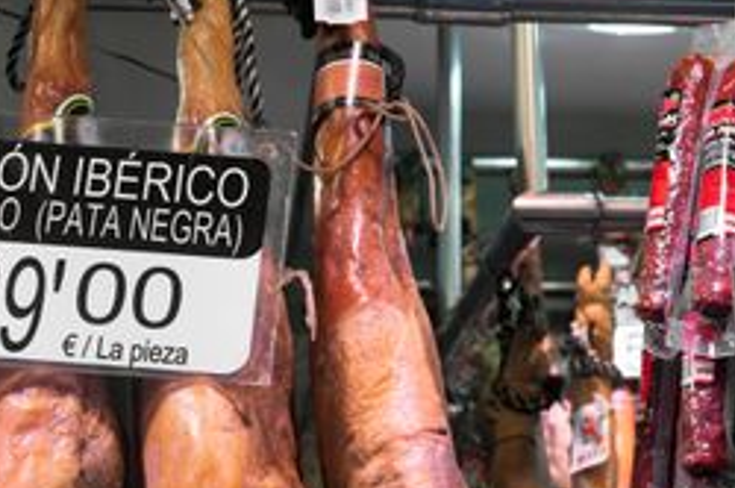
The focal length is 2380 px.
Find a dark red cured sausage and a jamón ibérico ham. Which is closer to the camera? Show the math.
Dark red cured sausage: pixel (671, 186), depth ~ 257.0 cm
Jamón ibérico ham: pixel (63, 486), depth ~ 190.1 cm
Compare the depths: 190.1 < 257.0
Closer: jamón ibérico ham
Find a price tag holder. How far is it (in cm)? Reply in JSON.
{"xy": [77, 245], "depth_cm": 200.9}
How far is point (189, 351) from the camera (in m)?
1.970
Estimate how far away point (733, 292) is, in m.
2.375
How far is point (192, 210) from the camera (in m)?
2.029
